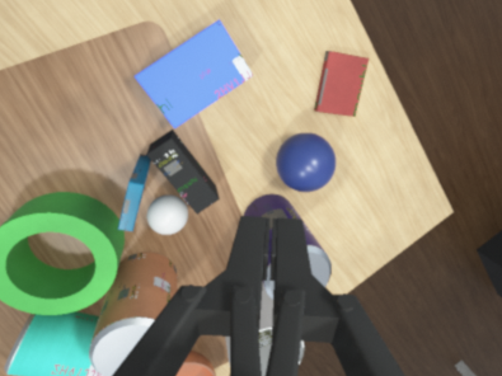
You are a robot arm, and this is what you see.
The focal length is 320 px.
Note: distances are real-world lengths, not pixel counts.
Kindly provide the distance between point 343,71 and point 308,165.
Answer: 118 mm
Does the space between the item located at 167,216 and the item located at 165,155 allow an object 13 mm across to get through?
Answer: No
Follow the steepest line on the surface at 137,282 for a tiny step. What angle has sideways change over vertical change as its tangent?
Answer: 0°
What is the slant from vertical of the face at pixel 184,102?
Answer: 90°
